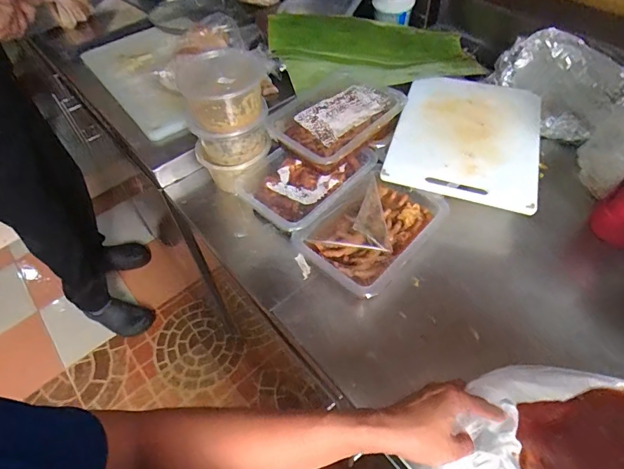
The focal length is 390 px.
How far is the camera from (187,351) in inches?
51.95

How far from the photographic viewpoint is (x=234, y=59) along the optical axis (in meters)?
0.604

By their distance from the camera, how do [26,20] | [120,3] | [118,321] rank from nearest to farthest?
[26,20]
[120,3]
[118,321]

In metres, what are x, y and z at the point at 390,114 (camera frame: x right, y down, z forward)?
(0.119, -0.181, 0.594)

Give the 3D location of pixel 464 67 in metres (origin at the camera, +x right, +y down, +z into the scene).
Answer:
(0.284, -0.312, 0.735)

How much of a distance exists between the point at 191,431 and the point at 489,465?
0.981 ft

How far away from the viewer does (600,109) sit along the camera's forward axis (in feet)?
2.092

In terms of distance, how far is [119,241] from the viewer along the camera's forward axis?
1532 mm

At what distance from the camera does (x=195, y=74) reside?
2.018 ft

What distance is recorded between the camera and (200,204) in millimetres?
617

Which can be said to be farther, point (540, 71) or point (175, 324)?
point (175, 324)

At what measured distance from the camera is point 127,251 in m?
1.514

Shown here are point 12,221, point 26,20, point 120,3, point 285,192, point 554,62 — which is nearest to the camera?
point 285,192

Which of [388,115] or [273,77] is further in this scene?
[273,77]

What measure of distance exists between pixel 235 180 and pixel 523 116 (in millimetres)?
472

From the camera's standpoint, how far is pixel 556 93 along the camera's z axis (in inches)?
27.44

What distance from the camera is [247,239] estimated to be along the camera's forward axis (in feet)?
1.932

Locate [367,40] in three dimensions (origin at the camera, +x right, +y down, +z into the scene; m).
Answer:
(0.106, -0.367, 0.747)

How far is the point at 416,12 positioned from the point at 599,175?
1.636 ft

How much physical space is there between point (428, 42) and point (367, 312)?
1.791 feet

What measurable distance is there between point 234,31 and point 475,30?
0.517m

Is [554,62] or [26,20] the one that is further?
[26,20]

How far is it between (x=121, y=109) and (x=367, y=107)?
18.52 inches
